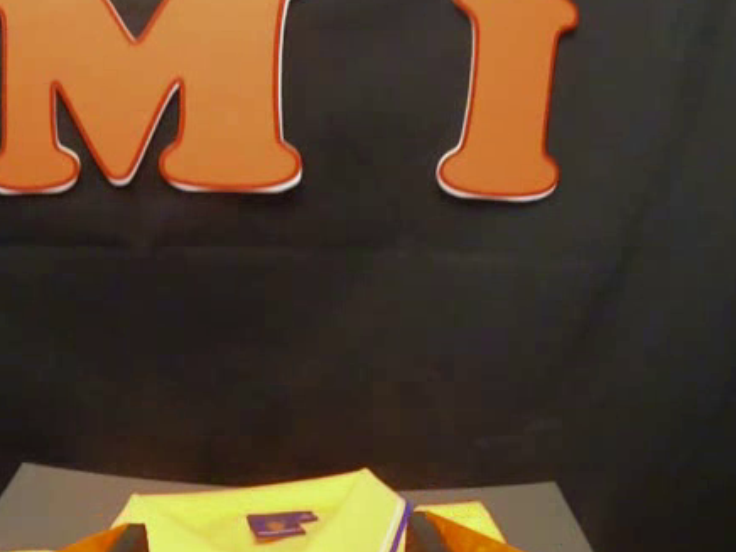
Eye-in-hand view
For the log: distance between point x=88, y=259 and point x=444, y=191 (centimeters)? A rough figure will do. 46 centimeters.
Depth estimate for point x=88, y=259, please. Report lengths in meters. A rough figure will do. 0.63 meters.
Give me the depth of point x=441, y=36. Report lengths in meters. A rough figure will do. 0.62 meters.
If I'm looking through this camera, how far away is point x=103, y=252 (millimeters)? 631 millimeters.
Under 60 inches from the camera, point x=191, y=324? Yes.
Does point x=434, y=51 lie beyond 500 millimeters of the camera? Yes.
